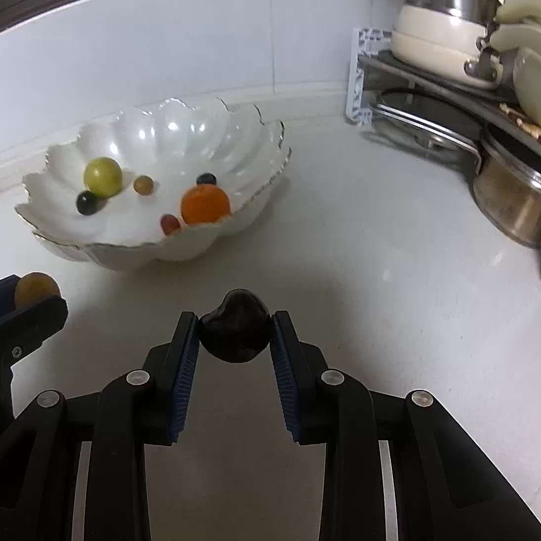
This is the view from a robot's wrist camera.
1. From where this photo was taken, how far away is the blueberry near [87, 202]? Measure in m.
I'd estimate 0.301 m.
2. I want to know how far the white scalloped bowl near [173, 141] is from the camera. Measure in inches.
It's about 15.2 in away.
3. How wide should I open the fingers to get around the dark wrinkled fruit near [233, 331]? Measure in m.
0.028 m or so.
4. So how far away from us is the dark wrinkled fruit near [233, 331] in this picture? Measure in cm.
It's 10.9 cm away.
